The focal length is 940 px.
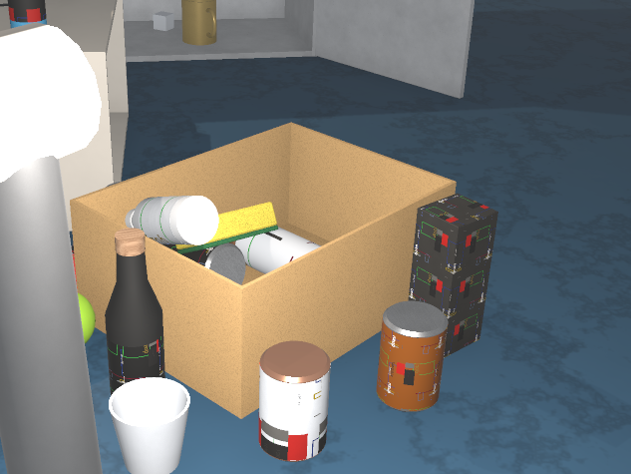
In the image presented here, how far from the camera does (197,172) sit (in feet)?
4.287

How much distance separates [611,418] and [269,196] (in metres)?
0.606

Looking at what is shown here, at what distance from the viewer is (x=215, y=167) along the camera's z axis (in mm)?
1331

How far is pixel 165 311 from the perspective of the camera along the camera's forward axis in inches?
43.20

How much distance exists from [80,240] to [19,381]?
23.63 inches

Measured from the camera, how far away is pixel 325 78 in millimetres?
2174

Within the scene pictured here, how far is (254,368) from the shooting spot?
3.454ft

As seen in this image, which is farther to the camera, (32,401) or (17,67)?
(32,401)

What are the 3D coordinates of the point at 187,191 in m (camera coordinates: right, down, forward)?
(-0.176, -0.063, 1.304)

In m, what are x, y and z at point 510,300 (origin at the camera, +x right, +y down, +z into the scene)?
(0.274, 0.089, 1.321)

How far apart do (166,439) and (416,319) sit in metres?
0.306

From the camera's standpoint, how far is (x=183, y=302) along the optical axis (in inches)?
42.00

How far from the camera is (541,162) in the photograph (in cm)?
177.9

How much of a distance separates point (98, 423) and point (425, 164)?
2.935 ft

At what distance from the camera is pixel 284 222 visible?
149.3 cm

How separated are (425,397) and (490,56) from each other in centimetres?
149.2

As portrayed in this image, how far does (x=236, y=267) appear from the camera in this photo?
123.1 centimetres

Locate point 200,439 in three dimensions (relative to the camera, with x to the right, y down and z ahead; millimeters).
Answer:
(-125, 221, 1032)

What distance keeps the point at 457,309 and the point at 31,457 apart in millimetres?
660
